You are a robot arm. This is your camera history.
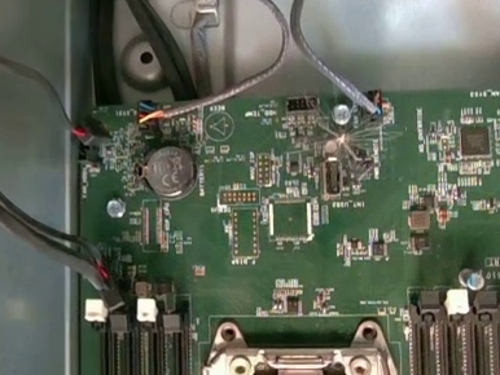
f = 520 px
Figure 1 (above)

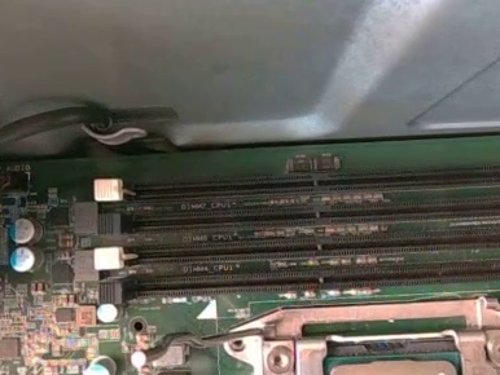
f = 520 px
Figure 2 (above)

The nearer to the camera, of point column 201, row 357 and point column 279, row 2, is point column 279, row 2.
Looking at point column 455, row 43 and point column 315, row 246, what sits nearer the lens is point column 455, row 43.
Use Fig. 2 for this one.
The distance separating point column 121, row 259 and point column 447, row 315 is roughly 0.103 meters.
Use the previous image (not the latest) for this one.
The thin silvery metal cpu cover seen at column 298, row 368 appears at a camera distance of 0.197 meters.
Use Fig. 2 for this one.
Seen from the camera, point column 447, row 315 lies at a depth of 0.163 meters.
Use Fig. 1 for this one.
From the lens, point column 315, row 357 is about 0.198 meters away.
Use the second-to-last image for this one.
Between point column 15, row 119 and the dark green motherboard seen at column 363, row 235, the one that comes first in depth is point column 15, row 119.
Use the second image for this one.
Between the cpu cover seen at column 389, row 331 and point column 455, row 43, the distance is 0.100 meters.
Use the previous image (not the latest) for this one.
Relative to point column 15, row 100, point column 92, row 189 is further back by 0.045 meters.
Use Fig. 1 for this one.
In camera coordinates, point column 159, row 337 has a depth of 0.203 meters.
